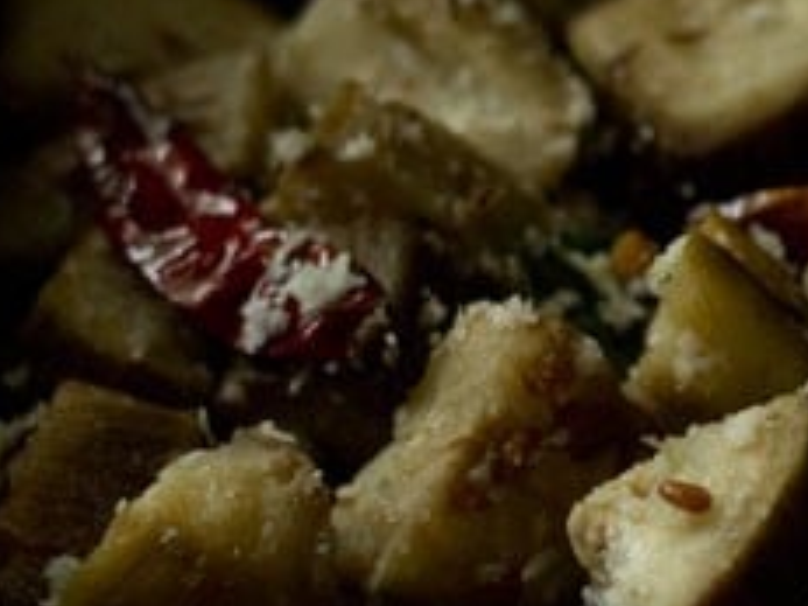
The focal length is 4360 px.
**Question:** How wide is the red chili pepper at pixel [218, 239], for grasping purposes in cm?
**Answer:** 1.0

